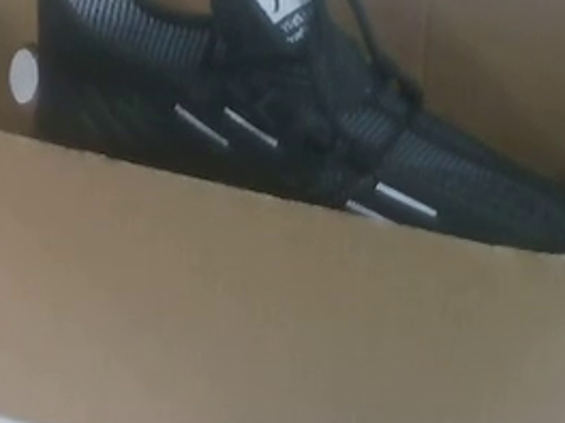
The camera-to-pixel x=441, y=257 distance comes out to 32.4 cm.
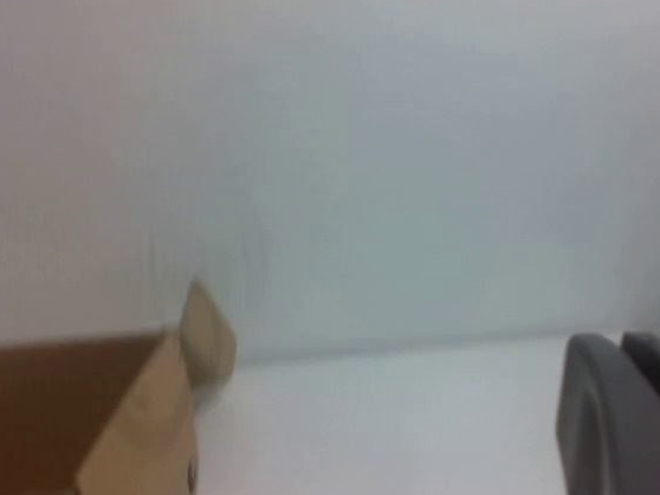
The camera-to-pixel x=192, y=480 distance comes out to 52.3 cm.
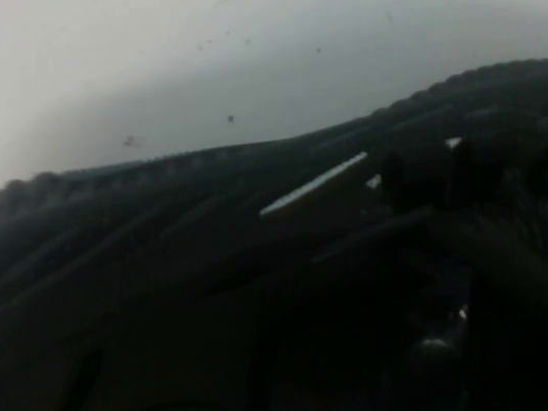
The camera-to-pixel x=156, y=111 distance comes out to 18.4 cm.
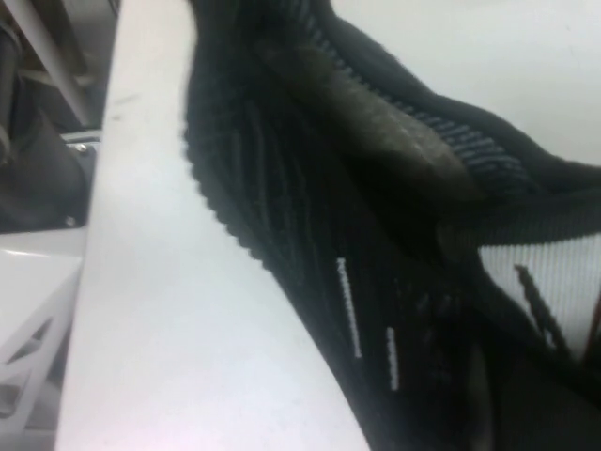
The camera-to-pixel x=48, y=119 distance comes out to 41.8 cm.
